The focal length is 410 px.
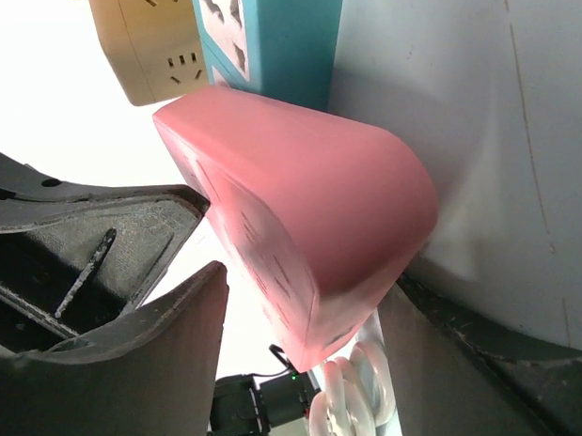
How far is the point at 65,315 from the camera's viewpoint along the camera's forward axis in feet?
0.56

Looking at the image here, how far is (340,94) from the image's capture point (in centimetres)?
14.6

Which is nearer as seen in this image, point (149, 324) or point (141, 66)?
point (149, 324)

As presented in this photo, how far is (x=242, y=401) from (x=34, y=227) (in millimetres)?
458

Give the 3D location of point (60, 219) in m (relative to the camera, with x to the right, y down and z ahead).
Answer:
(-0.086, 0.001, 0.153)

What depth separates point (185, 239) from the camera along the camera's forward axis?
0.15m

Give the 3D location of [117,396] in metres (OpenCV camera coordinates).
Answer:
(-0.027, 0.027, 0.062)

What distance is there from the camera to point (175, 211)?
5.70 inches

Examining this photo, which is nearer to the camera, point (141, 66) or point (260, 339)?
point (141, 66)

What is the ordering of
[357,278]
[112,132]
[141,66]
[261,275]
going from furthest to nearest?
[112,132] > [141,66] > [261,275] > [357,278]

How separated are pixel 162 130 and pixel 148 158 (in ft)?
2.10

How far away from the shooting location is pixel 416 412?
0.10 m

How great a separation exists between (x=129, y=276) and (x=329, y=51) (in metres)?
0.12

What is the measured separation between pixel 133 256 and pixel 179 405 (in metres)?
0.08

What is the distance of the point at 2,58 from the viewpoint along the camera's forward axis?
0.67m

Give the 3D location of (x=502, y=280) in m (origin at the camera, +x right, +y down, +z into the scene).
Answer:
(0.045, 0.013, 0.083)

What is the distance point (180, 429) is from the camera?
92 millimetres

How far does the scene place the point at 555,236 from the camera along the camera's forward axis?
0.218 ft

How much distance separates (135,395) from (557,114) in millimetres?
81

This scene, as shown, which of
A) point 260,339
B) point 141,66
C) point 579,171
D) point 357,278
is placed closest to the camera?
point 579,171

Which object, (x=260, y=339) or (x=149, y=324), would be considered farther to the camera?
(x=260, y=339)

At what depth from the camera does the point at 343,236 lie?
80 mm

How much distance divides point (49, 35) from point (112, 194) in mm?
677
